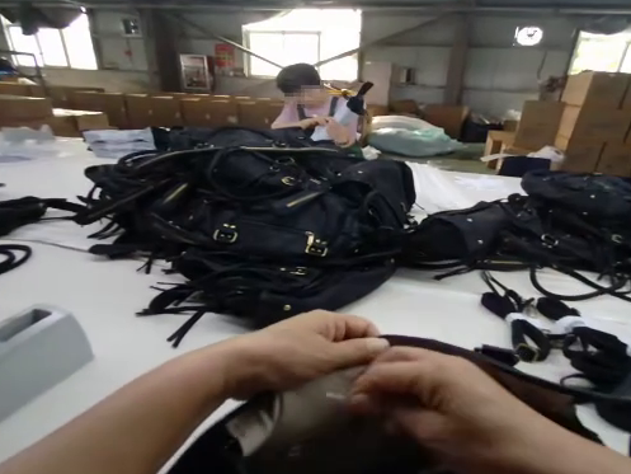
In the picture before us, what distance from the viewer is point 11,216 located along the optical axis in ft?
3.375

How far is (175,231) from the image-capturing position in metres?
0.742

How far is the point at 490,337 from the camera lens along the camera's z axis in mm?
588

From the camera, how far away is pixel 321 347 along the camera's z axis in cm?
28.8

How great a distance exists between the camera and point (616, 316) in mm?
648

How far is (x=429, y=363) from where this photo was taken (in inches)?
9.95

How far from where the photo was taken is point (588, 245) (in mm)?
820

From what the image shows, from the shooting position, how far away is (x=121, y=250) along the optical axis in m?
0.867
